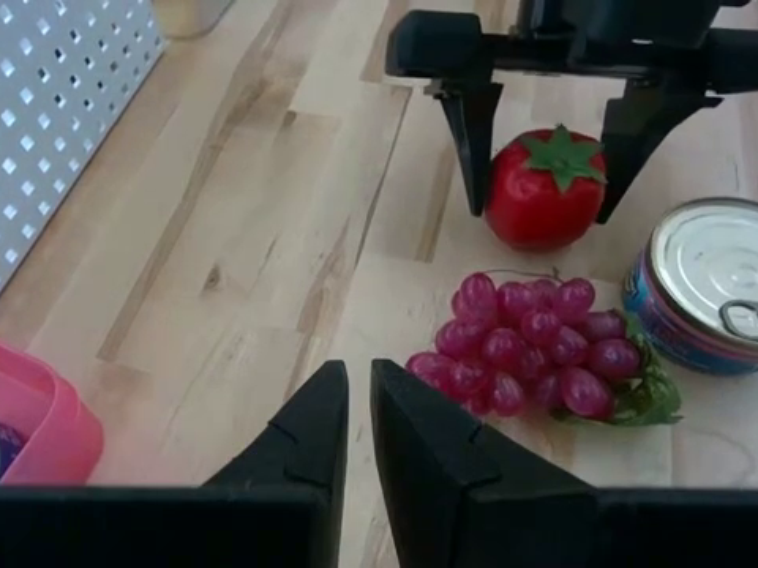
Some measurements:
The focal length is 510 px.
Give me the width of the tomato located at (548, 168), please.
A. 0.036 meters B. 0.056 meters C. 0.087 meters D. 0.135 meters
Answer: B
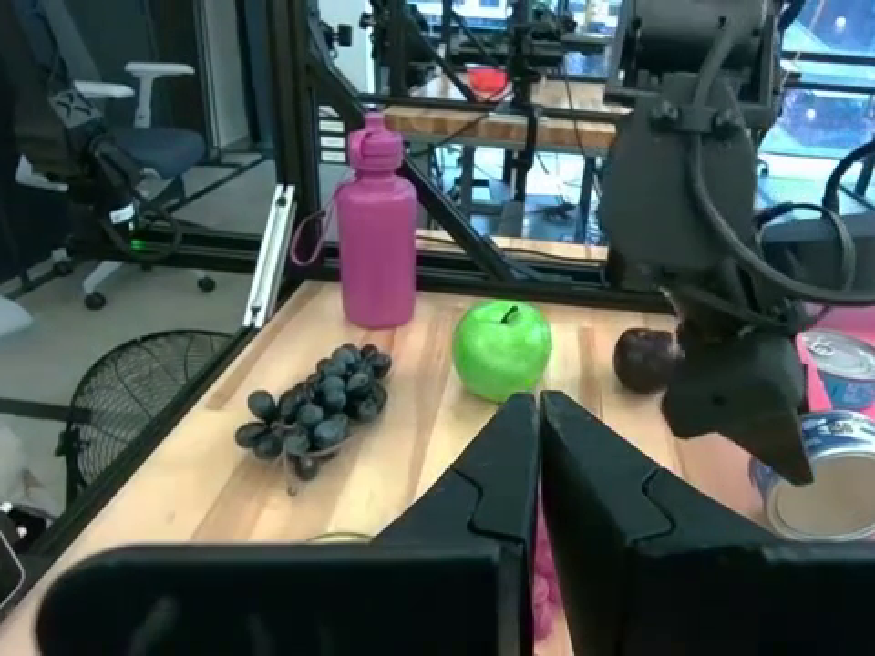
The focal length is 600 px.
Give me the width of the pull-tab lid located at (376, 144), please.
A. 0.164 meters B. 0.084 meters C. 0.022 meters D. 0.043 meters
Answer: D
